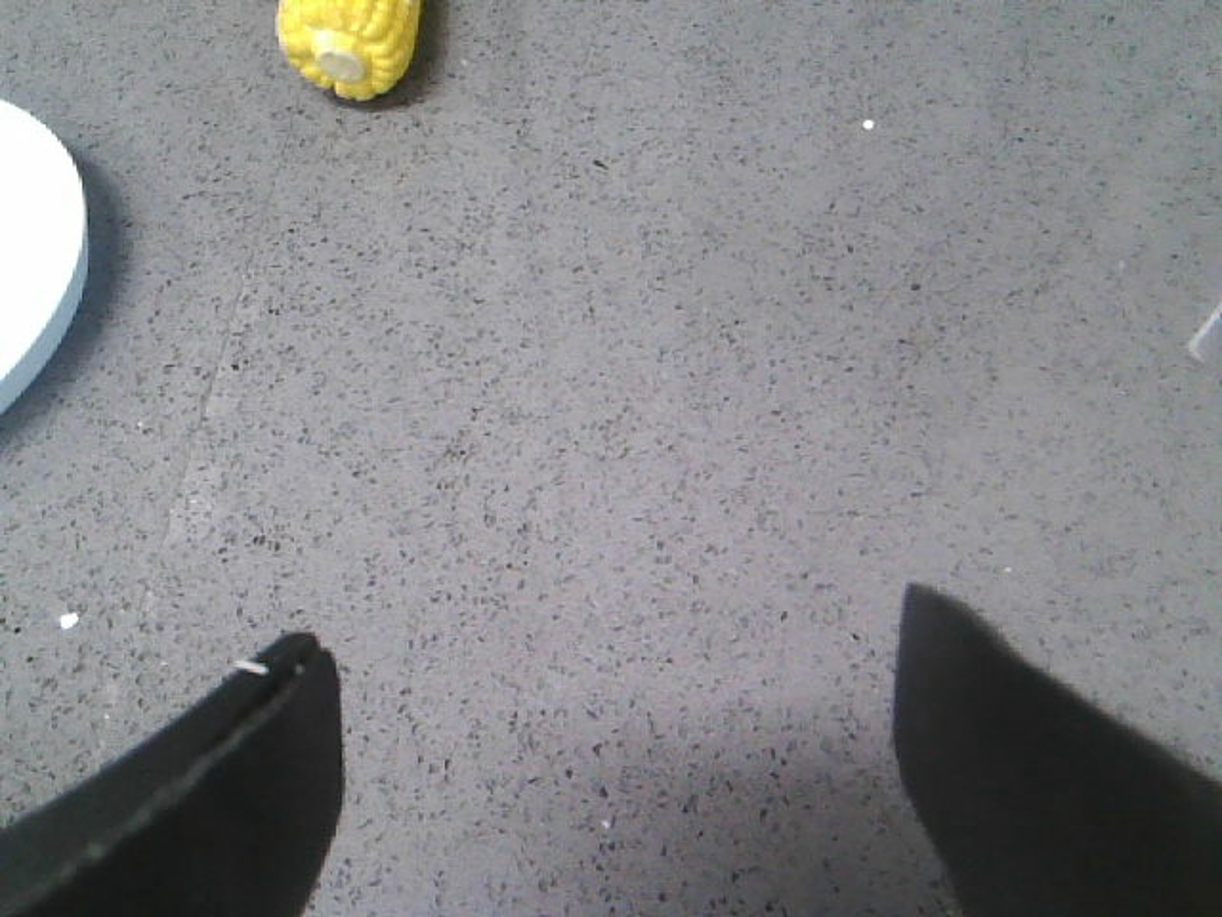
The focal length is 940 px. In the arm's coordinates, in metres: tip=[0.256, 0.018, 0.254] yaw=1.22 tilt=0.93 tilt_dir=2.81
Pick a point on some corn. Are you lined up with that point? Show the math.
Corn: pixel (350, 46)
Where the gripper would land if lowered vertically: (650, 871)
Gap right in the picture ≈ -0.101 m
Gap up in the picture ≈ 0.276 m
Picture right, in the arm's axes = (cos(yaw), sin(yaw)) = (cos(1.22), sin(1.22)) = (0.344, 0.939)
Picture up, in the arm's axes = (-sin(yaw), cos(yaw)) = (-0.939, 0.344)
Move = gap right × picture right + gap up × picture up = -0.101 × (0.344, 0.939) + 0.276 × (-0.939, 0.344) = (-0.294, 0.000) m
New position = tip + move = (0.256, 0.018) + (-0.294, 0.000) = (-0.038, 0.018) m
Length of the move = √((-0.294)² + 0.000²) = 0.294 m
Lined up (within 0.02 m)? 0.294 ≥ 0.02, so no
